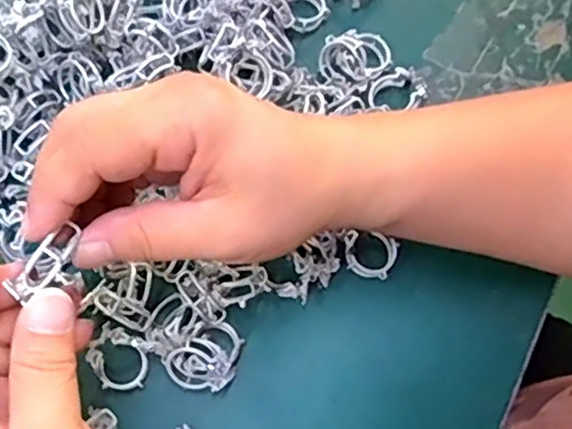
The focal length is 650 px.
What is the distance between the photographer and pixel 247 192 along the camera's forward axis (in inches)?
8.68

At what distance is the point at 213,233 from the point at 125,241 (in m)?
0.031

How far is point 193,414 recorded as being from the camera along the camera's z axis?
0.294m

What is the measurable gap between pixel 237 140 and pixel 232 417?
14.2cm

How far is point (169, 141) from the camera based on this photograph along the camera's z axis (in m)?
0.209

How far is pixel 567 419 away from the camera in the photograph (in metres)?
0.250

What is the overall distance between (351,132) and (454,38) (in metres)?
0.156

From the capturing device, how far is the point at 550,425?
256 mm

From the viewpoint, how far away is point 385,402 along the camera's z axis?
0.302 metres

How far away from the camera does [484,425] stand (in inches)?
11.85

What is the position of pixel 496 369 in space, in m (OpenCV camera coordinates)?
(0.097, 0.073, 0.311)

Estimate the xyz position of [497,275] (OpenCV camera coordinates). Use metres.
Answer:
(0.099, 0.030, 0.320)

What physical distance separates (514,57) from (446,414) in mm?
195

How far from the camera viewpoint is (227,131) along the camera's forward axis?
0.215 metres

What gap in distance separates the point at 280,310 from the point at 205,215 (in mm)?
105

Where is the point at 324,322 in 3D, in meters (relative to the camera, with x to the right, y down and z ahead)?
(0.017, 0.053, 0.314)

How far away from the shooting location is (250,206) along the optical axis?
22.2 centimetres
